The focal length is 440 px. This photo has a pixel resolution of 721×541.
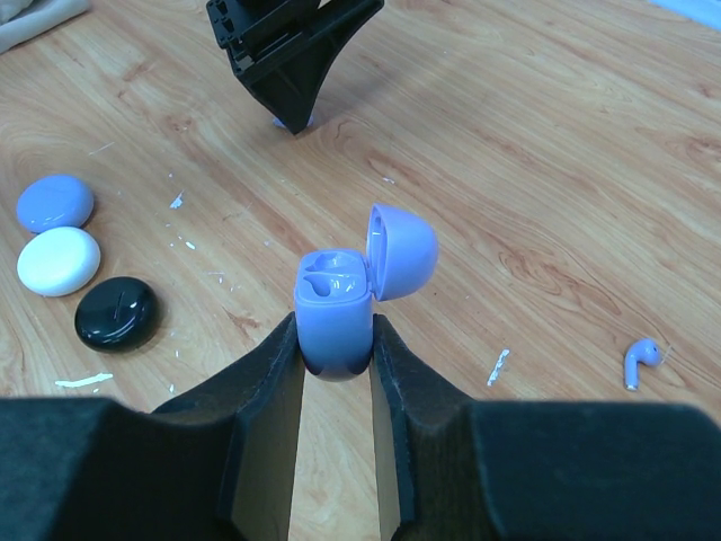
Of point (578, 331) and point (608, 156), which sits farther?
point (608, 156)

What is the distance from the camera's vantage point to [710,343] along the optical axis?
0.265 metres

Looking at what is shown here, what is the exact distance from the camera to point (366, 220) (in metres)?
0.316

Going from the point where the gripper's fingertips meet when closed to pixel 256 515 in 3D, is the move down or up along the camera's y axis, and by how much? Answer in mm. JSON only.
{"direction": "down", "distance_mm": 23}

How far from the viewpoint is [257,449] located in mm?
74

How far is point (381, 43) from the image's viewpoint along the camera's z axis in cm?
41.5

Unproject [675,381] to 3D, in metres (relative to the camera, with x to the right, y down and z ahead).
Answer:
(0.187, 0.067, 0.255)

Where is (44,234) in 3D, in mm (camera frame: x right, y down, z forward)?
(-211, -22, 293)

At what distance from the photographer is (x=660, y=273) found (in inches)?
11.40

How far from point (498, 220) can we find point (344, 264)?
0.220 metres

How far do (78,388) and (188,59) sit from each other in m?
0.309

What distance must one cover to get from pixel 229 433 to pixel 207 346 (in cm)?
22.9

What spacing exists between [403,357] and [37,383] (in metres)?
0.264

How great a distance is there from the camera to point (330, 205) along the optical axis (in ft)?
1.061

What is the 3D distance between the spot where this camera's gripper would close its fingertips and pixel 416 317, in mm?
137

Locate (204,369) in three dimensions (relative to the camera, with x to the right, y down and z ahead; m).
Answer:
(-0.093, 0.062, 0.265)

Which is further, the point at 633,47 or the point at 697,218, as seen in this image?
the point at 633,47

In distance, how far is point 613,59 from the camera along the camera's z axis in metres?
0.397

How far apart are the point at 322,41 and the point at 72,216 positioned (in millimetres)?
211

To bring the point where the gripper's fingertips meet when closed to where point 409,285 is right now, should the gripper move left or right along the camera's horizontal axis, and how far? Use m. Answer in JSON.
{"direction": "right", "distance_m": 0.020}

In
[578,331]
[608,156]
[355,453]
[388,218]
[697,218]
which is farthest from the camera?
[608,156]

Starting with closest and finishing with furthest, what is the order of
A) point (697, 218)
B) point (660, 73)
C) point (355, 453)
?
point (355, 453) → point (697, 218) → point (660, 73)

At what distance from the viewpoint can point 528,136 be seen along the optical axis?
352 millimetres

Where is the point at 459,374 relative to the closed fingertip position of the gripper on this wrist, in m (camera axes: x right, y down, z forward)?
(0.067, 0.044, 0.111)

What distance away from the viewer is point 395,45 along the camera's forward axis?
1.357 ft

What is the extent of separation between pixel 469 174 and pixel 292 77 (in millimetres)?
147

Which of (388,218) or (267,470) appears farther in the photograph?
(388,218)
